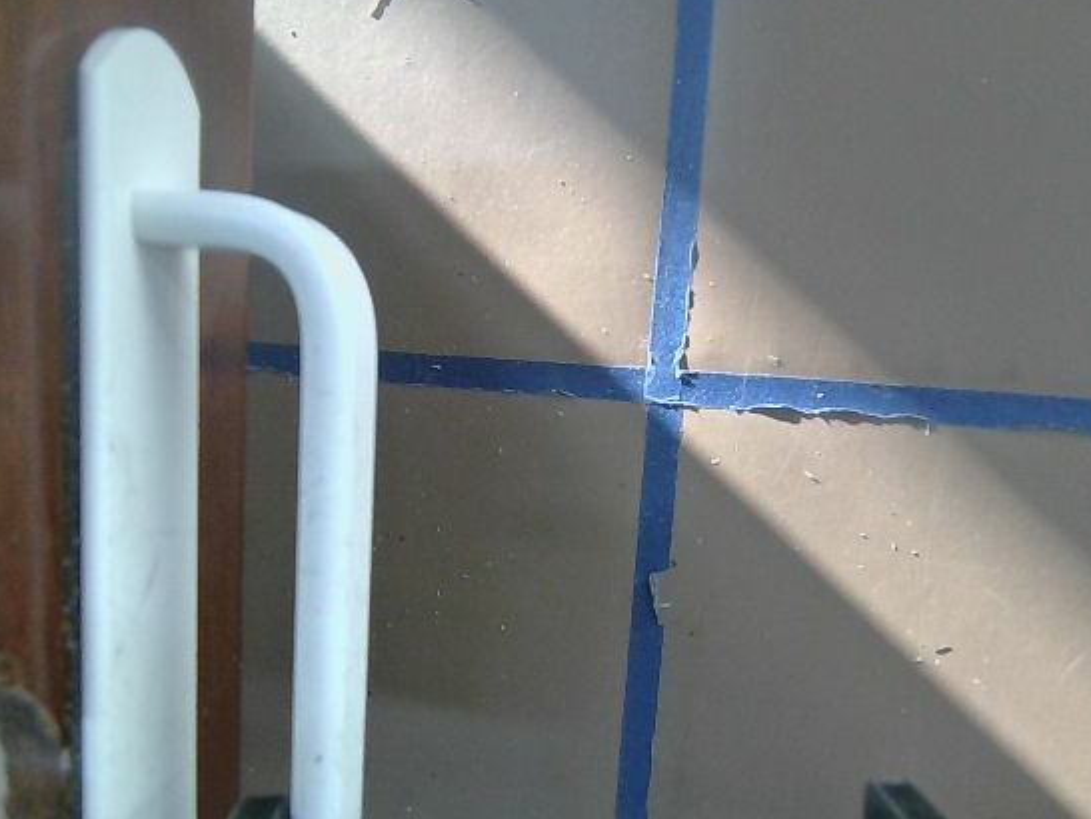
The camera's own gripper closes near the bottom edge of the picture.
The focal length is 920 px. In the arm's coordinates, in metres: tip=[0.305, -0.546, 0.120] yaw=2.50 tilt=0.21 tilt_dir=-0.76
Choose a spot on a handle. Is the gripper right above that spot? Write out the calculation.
Handle: at (144, 208)
Spot straight below the gripper: (629, 635)
Offset right in the picture ~ -0.054 m
Offset up in the picture ~ 0.097 m
Picture right, in the arm's axes = (cos(yaw), sin(yaw)) = (cos(2.50), sin(2.50)) = (-0.801, 0.598)
Picture up, in the arm's axes = (-sin(yaw), cos(yaw)) = (-0.598, -0.801)
Move = offset right * picture right + offset up * picture up = -0.054 * (-0.801, 0.598) + 0.097 * (-0.598, -0.801) = (-0.015, -0.110) m
Target = tip + move = (0.305, -0.546) + (-0.015, -0.110) = (0.290, -0.656) m
Length of the move = sqrt((-0.015)**2 + (-0.110)**2) = 0.111 m
Lined up (within 0.02 m)? 0.111 >= 0.02, so no
